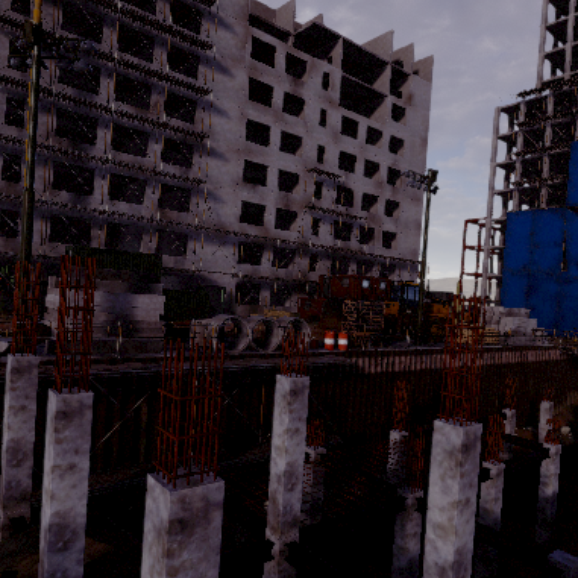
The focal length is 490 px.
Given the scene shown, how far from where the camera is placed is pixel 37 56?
18097mm

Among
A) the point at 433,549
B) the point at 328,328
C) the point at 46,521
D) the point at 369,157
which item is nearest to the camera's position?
the point at 433,549

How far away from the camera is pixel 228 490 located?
2185 centimetres

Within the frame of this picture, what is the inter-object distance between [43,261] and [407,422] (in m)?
29.6

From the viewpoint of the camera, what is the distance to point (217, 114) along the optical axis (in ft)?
155

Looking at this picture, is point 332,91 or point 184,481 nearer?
point 184,481

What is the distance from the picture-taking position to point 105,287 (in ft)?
73.9

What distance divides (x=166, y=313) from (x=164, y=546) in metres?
35.3

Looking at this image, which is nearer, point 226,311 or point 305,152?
point 226,311

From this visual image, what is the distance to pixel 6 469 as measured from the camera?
13.2 meters

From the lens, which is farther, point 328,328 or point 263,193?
point 263,193

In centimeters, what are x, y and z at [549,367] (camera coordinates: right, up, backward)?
(2274, -686, -3924)

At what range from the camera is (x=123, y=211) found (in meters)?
42.8

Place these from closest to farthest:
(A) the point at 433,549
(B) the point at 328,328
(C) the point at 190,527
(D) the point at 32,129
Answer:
1. (C) the point at 190,527
2. (A) the point at 433,549
3. (D) the point at 32,129
4. (B) the point at 328,328

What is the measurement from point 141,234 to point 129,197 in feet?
17.3

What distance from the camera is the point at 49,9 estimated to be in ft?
130

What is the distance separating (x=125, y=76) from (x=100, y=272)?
87.3ft

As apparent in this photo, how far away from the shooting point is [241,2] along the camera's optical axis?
48.5m

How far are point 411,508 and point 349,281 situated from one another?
113 feet

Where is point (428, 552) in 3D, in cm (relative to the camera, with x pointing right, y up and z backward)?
(250, -469, -817)

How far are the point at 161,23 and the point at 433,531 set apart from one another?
44957 millimetres

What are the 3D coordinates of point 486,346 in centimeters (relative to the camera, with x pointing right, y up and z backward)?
(1455, -424, -3376)

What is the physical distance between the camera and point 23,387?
13327mm
